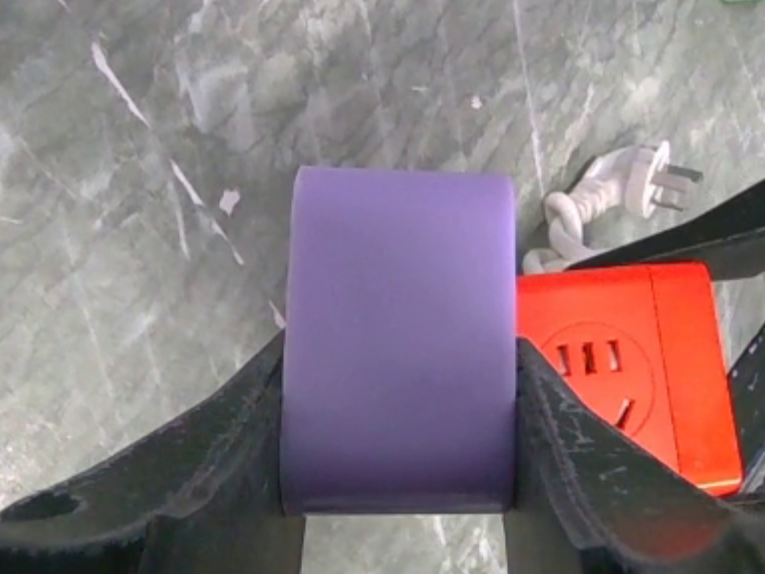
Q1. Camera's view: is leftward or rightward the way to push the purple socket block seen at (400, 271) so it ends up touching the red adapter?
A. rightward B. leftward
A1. A

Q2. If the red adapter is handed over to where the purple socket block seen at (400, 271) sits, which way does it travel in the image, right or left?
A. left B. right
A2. A

